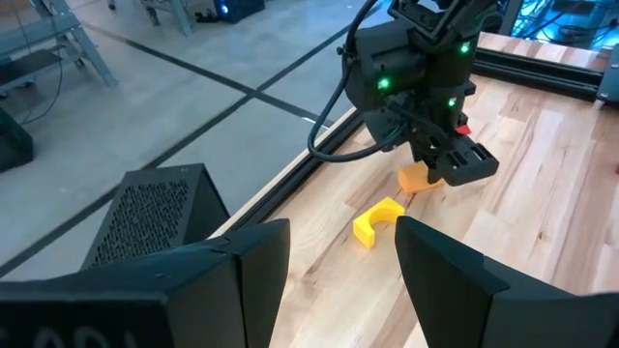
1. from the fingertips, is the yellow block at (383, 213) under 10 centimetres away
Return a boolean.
false
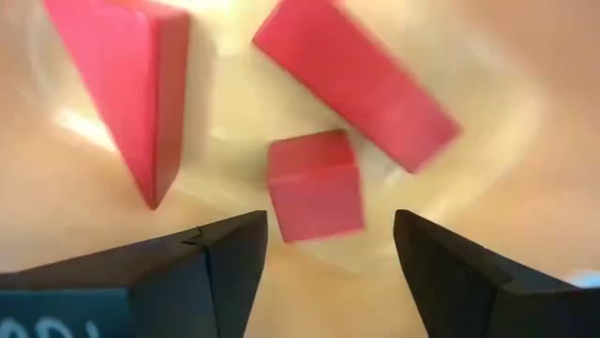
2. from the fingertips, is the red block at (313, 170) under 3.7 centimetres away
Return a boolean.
true
